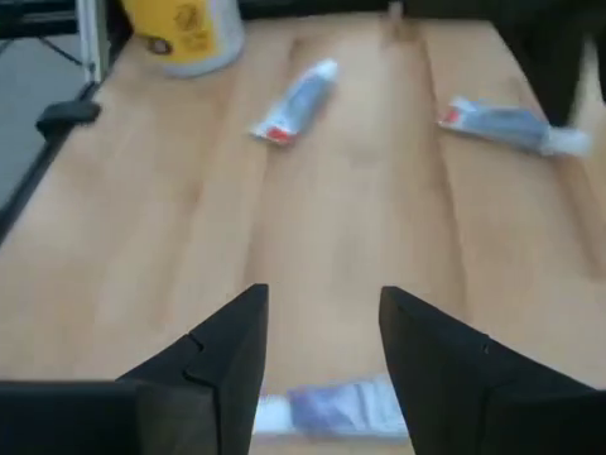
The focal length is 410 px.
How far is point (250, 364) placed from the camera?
0.081 meters

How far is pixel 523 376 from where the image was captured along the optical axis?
2.45 inches

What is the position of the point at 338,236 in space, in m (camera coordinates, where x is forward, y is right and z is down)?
(0.278, 0.024, 0.006)

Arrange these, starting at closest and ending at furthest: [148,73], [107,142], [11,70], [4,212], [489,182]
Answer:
1. [489,182]
2. [4,212]
3. [107,142]
4. [148,73]
5. [11,70]

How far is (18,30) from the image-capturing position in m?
0.502

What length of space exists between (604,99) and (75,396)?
298 mm

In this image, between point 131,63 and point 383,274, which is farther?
point 131,63

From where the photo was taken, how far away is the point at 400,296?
0.319 feet

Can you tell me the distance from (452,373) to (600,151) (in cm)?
30.9

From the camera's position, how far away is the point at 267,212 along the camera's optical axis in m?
0.296

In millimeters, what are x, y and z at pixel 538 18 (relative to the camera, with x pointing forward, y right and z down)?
(179, 102, -90)

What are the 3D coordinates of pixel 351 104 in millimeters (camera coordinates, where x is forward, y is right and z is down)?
(359, 42, -107)

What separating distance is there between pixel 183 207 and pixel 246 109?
118 mm

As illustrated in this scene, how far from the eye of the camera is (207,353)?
0.218 ft

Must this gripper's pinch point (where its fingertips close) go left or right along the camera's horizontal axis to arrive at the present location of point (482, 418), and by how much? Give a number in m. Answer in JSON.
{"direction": "right", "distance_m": 0.019}

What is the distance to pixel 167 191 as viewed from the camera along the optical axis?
0.319 meters

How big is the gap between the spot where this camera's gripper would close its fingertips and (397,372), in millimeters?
25

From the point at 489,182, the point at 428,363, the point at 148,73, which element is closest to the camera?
the point at 428,363

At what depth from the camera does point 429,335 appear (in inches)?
3.04

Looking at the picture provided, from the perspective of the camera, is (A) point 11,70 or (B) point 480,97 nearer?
(B) point 480,97

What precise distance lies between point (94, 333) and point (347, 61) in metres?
0.322

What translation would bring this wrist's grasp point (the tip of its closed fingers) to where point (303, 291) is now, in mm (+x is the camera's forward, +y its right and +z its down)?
(147, -8, 21)

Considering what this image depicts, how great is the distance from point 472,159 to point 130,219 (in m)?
0.260

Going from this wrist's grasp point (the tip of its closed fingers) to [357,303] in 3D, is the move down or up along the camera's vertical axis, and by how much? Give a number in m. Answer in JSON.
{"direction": "down", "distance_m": 0.027}

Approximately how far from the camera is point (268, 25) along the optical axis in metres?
0.455

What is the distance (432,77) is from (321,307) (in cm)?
24.3

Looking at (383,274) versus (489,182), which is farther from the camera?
(489,182)
